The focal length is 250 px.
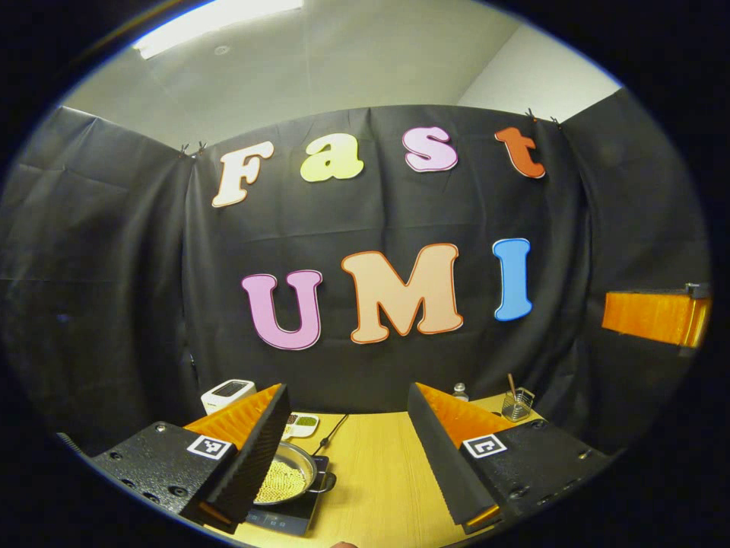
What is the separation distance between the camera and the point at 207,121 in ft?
2.73

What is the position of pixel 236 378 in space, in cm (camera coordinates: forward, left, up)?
(77.4, 49.6, -46.6)

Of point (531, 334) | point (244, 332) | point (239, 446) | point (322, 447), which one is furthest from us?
point (244, 332)

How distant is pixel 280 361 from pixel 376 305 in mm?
408

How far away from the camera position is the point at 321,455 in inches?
19.54

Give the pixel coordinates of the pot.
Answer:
(287, 479)

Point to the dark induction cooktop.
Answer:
(284, 519)

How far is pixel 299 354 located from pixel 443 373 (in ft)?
1.60

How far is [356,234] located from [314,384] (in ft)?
1.93

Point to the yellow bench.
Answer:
(371,487)

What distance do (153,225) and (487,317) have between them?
1317 mm

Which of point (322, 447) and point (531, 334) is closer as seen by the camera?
point (322, 447)

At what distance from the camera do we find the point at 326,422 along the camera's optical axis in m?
0.69

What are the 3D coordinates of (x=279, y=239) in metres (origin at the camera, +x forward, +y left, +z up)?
(0.772, 0.285, 0.133)

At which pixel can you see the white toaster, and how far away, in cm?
(226, 394), 60.8 cm

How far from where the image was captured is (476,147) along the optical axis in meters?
0.71

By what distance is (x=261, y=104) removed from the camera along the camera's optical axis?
2.674ft

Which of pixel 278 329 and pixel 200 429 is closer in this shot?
pixel 200 429

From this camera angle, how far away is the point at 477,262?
697 millimetres

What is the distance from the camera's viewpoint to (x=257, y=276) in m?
0.78

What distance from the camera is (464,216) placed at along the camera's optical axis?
705 millimetres
